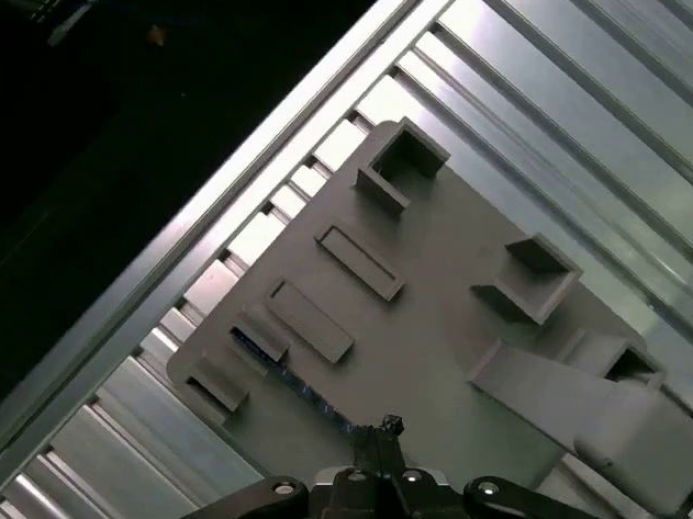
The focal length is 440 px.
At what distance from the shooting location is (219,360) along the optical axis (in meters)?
0.259

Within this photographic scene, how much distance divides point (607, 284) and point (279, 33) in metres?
1.039

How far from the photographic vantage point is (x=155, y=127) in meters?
1.053

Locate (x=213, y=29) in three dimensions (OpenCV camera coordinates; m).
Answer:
(-0.329, -0.570, 1.073)

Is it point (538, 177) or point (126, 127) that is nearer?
point (538, 177)

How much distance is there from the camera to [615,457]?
12.3 centimetres

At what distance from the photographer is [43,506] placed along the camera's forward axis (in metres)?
0.257

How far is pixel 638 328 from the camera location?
0.890ft

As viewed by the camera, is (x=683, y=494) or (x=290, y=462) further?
(x=290, y=462)

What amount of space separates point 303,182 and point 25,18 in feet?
3.283

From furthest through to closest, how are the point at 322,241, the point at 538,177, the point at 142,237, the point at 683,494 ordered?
1. the point at 142,237
2. the point at 538,177
3. the point at 322,241
4. the point at 683,494

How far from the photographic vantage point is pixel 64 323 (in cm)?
102.3

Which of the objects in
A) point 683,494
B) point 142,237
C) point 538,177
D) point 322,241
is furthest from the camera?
point 142,237

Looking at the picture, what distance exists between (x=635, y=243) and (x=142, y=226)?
1.017m

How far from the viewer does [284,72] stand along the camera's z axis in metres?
1.068

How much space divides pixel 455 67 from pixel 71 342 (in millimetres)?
294

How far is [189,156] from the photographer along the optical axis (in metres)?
1.049

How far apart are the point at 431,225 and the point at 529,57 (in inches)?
5.09

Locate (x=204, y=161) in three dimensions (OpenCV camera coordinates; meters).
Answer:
(-0.341, -0.235, 1.049)

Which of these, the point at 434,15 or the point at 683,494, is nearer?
the point at 683,494

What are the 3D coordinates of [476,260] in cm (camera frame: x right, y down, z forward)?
(7.8, 0.1, 26.3)

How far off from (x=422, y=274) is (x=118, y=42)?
114.9cm

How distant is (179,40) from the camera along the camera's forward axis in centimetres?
107.1
